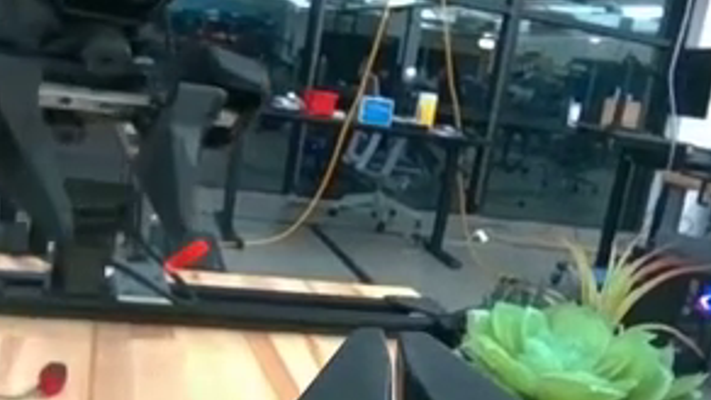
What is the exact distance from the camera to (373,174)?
14.708 ft

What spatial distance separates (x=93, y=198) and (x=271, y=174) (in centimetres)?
360.8

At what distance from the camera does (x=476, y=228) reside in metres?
4.70

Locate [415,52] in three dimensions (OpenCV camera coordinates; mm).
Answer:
(343, -858, 4682)

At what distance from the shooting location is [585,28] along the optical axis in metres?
4.80

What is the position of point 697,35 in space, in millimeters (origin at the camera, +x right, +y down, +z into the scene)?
(1966, -944, 4635)

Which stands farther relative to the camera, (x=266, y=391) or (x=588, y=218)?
(x=588, y=218)

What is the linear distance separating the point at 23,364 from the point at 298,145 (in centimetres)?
372.3

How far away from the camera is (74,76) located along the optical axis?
1.165ft

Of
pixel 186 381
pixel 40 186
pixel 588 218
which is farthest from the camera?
pixel 588 218

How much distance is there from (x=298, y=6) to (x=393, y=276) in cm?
180.3

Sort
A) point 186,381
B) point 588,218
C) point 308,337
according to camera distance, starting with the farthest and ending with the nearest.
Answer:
point 588,218 → point 308,337 → point 186,381

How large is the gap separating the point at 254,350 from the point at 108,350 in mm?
131

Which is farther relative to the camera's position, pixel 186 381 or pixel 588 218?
pixel 588 218

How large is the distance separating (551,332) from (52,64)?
26.5cm

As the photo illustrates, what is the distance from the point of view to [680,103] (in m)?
3.71

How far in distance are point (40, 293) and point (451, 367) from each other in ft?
2.30

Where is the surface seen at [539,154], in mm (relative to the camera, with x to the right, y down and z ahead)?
(1114, -272, 4875)

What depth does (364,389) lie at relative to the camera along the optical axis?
0.278 ft

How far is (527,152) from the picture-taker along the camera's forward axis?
191.42 inches

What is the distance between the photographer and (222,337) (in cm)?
74.2

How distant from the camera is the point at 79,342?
2.203ft

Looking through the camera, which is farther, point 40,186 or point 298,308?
point 298,308
